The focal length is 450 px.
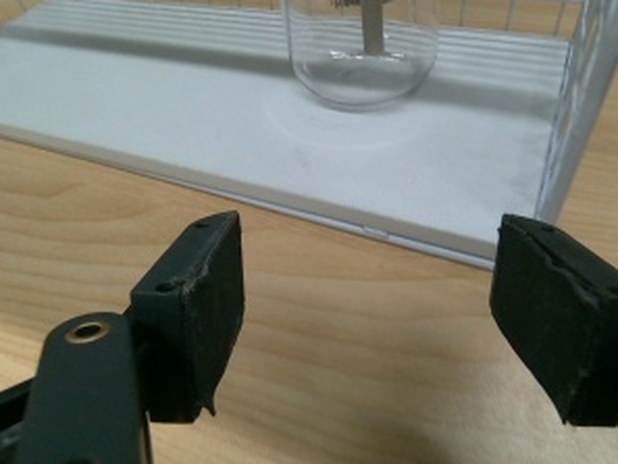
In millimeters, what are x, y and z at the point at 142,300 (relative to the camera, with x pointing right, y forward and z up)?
(-25, 68, -10)

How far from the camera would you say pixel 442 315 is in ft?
0.513

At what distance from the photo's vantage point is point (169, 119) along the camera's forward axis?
231 mm

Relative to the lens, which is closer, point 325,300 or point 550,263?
point 550,263

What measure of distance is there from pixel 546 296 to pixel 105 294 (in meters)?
0.163

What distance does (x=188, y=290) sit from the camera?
0.069 meters

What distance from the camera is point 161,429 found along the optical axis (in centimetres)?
14.4

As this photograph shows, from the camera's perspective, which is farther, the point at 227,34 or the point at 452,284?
the point at 227,34

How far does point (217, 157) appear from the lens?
0.206m

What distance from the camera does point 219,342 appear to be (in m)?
0.082

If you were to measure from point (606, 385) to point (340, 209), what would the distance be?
0.118 m

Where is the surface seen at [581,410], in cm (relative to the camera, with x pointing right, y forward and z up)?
(4.5, 7.2, -3.0)

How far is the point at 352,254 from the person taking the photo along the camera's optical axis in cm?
17.9

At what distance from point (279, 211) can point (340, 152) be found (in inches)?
1.42

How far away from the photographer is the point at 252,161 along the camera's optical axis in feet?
0.655

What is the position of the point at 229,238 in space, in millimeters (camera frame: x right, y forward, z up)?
(-16, 91, -1)

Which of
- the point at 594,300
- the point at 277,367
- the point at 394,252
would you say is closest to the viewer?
the point at 594,300

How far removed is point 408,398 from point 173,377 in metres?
0.091

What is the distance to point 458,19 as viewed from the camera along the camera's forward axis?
0.932 feet

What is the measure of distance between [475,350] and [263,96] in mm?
159

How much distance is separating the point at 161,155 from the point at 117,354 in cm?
16.6

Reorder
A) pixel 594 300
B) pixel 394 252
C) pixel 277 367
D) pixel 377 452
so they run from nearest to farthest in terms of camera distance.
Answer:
pixel 594 300 < pixel 377 452 < pixel 277 367 < pixel 394 252

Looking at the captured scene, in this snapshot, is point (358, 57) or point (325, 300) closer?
point (325, 300)
